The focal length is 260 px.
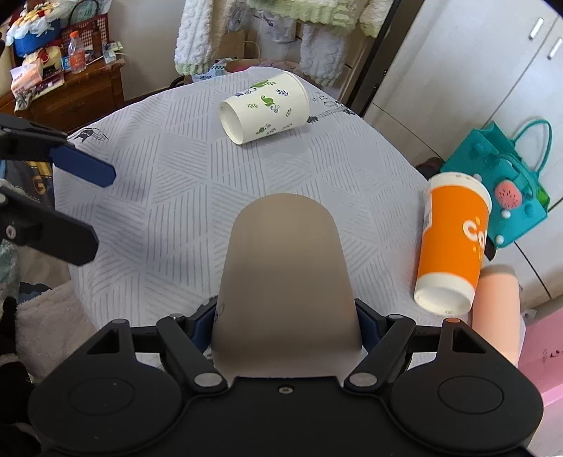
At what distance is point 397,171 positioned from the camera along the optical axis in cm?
31.6

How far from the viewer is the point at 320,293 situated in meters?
0.102

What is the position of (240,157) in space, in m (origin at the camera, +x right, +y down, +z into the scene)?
(-0.045, -0.092, 0.263)

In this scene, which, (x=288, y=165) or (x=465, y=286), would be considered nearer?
(x=465, y=286)

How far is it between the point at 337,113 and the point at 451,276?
27.8cm

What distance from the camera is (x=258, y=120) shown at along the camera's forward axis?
239 mm

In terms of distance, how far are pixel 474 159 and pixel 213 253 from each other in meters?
0.648

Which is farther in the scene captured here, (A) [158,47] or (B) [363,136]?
(A) [158,47]

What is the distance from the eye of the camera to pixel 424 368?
0.055 metres

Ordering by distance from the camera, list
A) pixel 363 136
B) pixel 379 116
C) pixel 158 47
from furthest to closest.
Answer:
1. pixel 158 47
2. pixel 379 116
3. pixel 363 136

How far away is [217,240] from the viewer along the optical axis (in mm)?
213

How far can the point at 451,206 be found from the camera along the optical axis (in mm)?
222

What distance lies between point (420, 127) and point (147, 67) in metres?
1.309

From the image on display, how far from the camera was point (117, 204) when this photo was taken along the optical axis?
0.667ft

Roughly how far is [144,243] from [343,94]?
1068mm

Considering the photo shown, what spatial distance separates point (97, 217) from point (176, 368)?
0.647ft

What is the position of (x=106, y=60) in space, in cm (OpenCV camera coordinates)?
(-64.3, -67.4, 60.6)

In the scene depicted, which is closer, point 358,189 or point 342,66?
point 358,189

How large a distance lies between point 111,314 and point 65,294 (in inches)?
7.41

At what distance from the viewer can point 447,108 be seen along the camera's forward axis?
24.14 inches

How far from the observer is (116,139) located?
0.238m

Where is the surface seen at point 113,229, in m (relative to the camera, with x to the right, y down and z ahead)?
(-0.145, -0.013, 0.190)

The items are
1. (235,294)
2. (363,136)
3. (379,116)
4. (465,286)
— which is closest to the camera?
(235,294)
